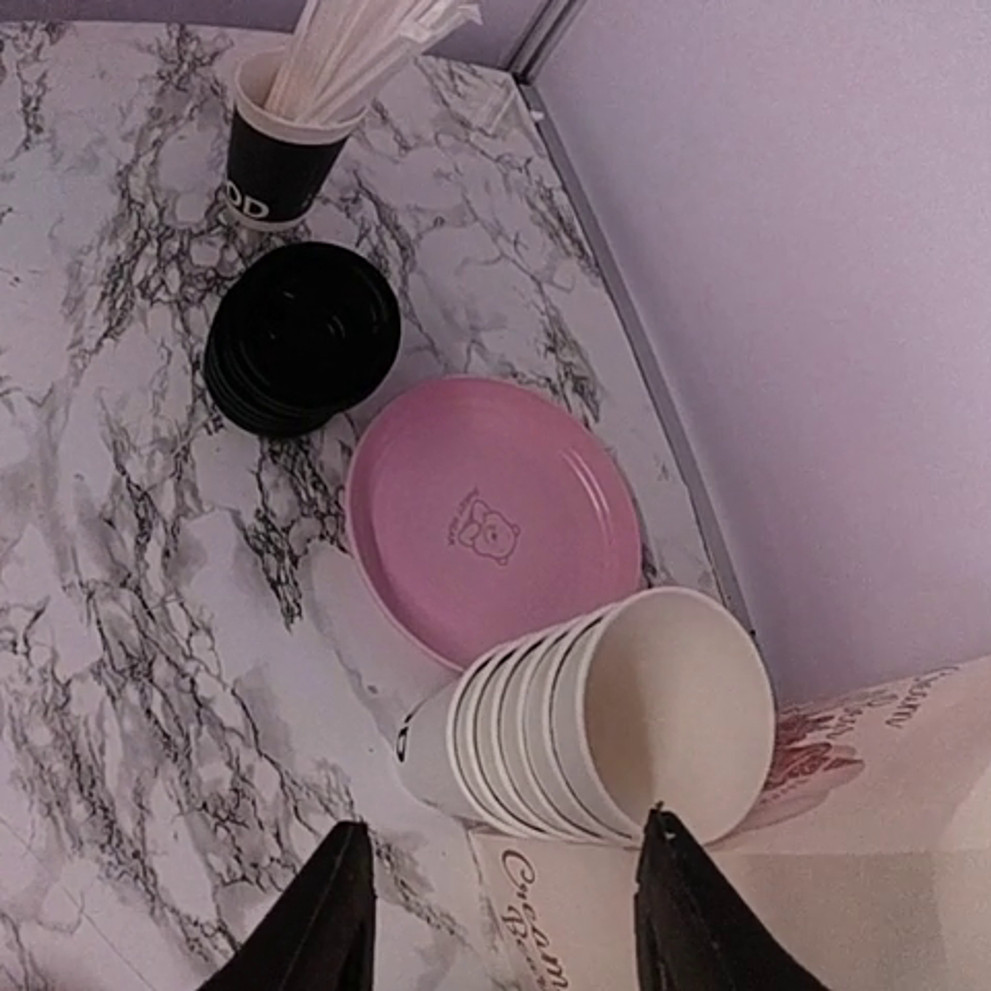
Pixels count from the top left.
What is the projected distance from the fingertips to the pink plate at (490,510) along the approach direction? around 33.8 cm
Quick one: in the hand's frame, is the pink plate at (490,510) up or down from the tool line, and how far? 12.1 cm down
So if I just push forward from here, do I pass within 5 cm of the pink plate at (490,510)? no
